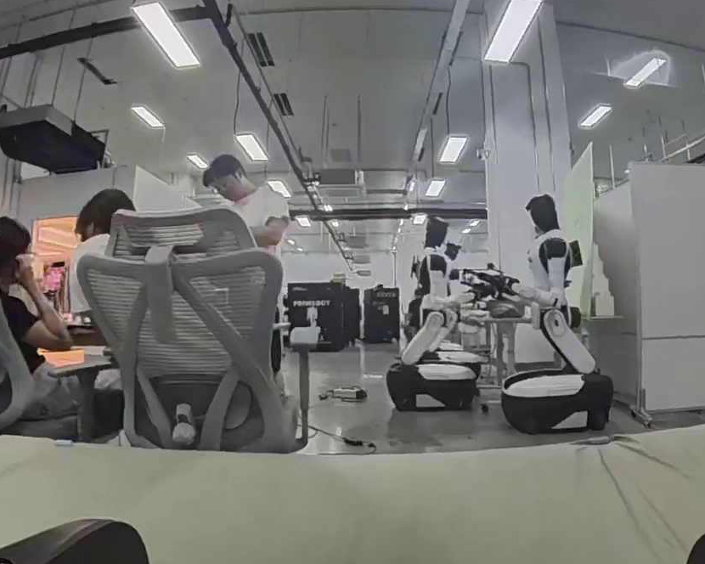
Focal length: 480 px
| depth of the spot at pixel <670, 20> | 5.32 metres |
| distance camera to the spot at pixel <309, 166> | 8.61 metres |
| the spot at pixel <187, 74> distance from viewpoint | 6.67 metres |
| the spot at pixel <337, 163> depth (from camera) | 8.56 metres |
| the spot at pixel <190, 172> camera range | 7.77 metres |
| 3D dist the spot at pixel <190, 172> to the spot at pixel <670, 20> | 7.89 metres |
